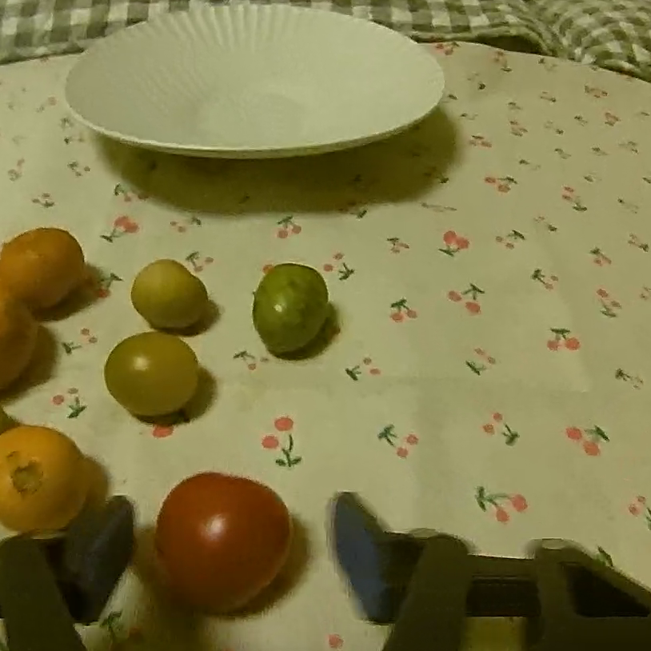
Q1. Does the small orange at [31, 477] sit sideways between the green fruit at [291, 308] and the image's left edge?
A1. yes

Q2. Starting at the middle of the photo, does the path to the yellowish fruit at [168, 293] head towards or away from the left border?
A2. towards

Q3. If a robot misplaced the small orange at [31, 477] onto the green fruit at [291, 308]'s location, which direction in the image fixes it, left or right?
A3. left

Q4. The yellowish fruit at [168, 293] would end up on which side, left or right, if the picture were turned through 180°?
A4. right

